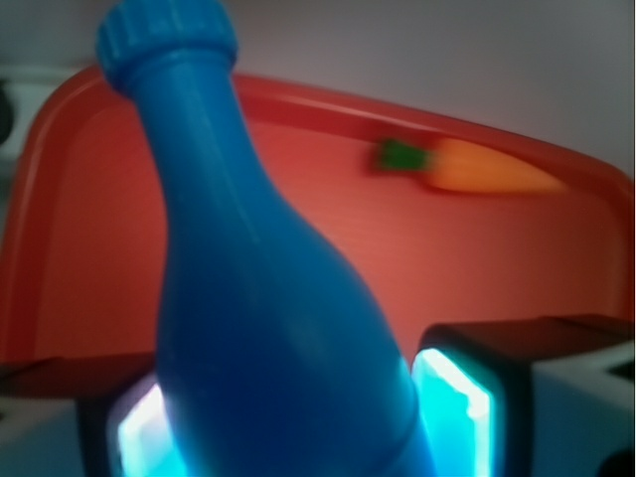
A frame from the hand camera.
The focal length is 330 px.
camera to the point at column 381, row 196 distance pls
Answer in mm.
200mm
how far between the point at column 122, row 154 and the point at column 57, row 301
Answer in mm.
91mm
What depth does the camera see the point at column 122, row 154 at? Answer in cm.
18.0cm
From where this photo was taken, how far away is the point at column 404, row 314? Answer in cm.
19.4cm
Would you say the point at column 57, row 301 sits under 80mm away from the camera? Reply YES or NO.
NO
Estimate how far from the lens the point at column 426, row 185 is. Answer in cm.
20.4cm
